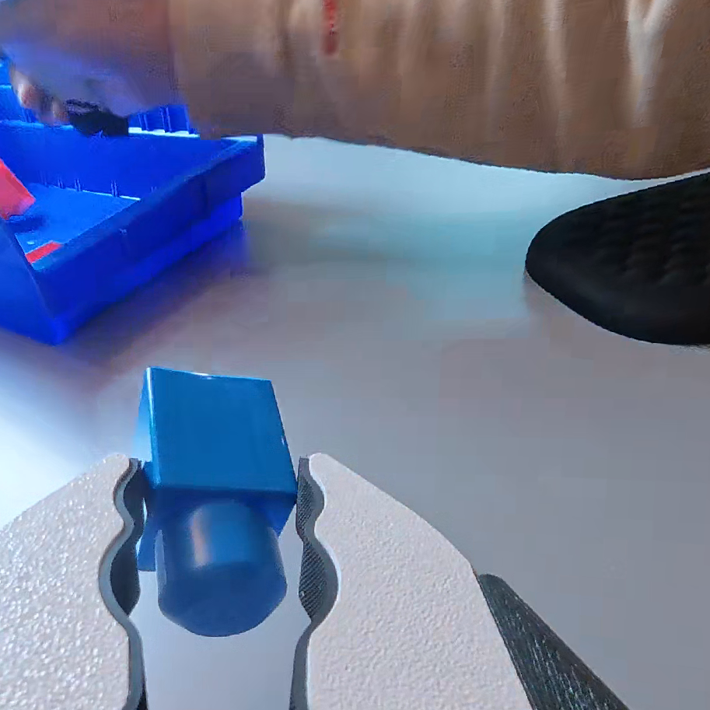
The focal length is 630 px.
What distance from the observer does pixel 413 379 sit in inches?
12.43

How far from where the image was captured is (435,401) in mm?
300

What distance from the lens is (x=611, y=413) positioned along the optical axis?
29.1 centimetres

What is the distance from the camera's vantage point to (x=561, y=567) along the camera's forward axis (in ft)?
0.723

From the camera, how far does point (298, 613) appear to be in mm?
201

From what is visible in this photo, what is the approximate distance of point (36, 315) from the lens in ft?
1.119

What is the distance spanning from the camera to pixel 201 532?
0.115m

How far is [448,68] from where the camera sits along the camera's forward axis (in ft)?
1.214

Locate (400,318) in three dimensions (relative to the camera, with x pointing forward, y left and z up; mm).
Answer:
(363, -21, 13)

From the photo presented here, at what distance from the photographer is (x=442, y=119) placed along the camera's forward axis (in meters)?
0.384
